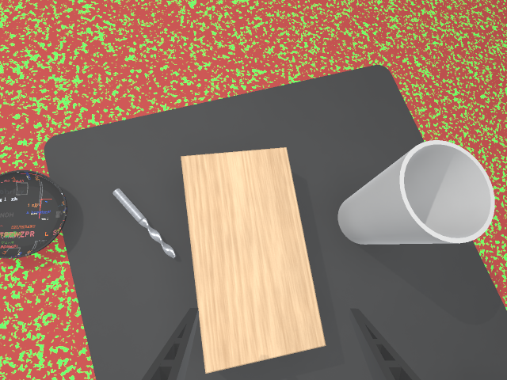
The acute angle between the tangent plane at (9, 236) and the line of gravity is 90°.
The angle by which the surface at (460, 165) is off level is 85°.
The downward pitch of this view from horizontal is 71°.
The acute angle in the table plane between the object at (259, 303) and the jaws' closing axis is 80°.
